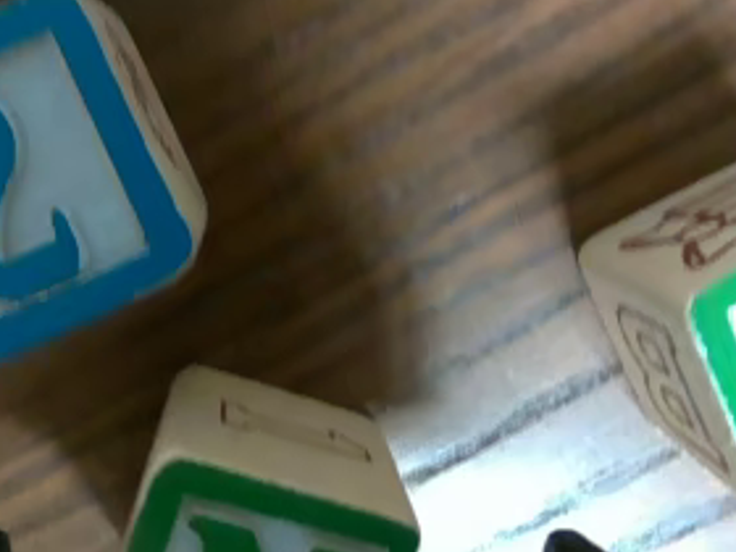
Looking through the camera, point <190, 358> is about 114 millimetres away.
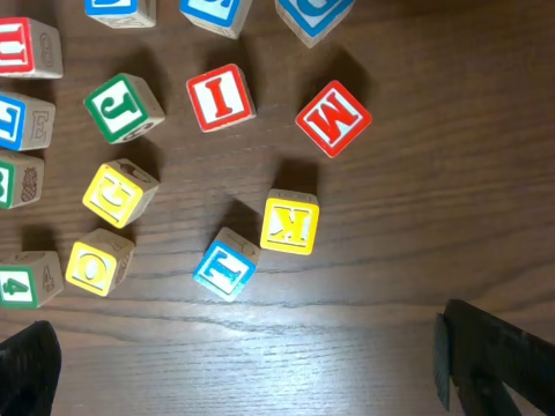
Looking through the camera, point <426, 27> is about 219 millimetres away.
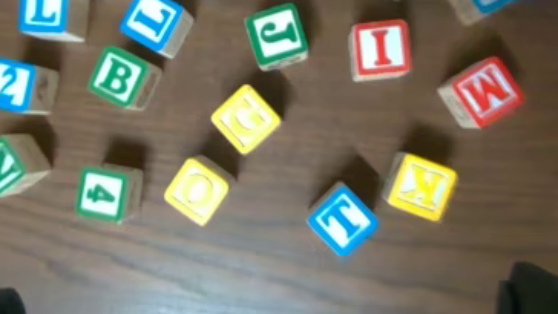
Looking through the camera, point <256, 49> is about 285 millimetres away.
